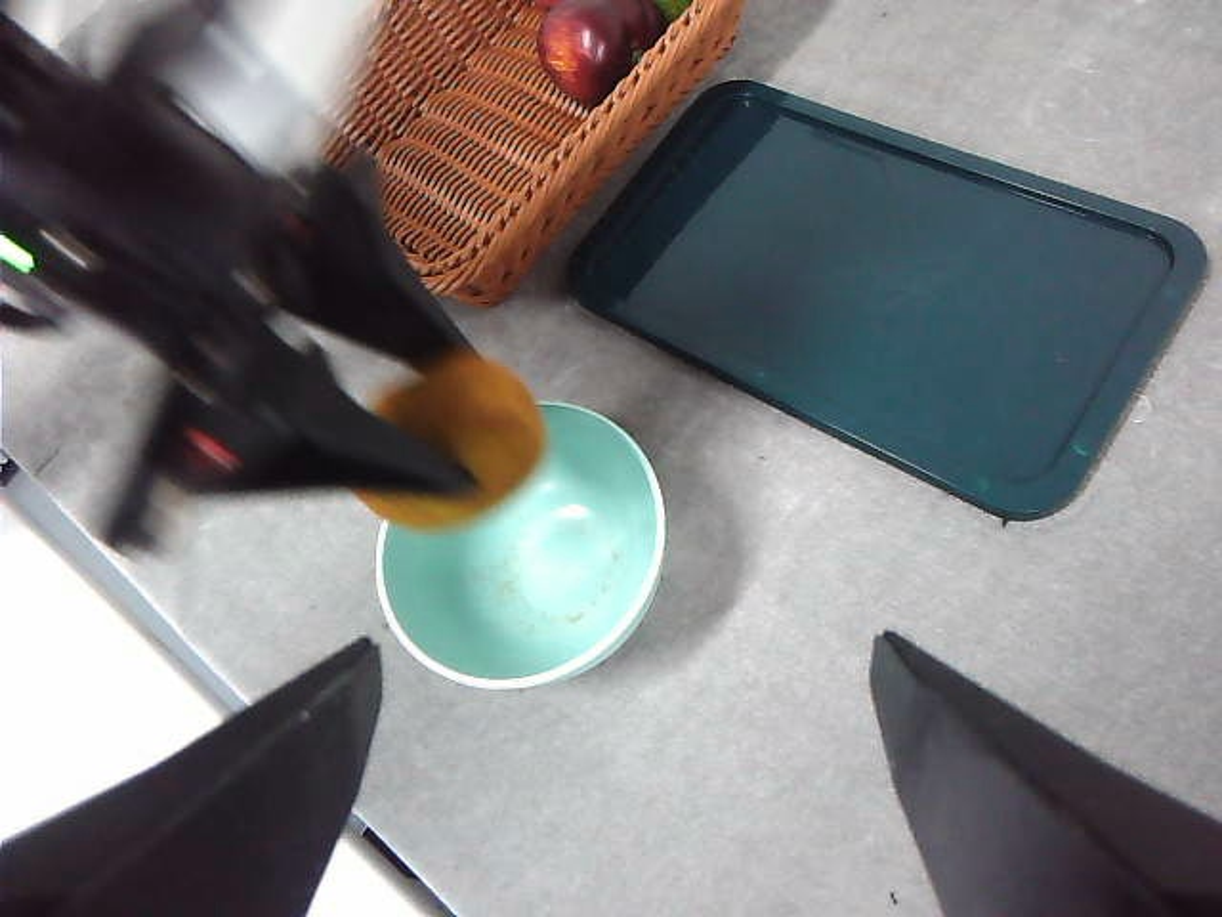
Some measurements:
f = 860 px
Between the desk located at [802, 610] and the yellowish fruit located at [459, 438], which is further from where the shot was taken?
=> the desk
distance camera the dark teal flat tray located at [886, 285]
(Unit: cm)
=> around 41.2 cm
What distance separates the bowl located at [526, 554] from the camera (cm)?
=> around 40.0 cm
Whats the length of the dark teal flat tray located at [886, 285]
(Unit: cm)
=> around 27.1 cm
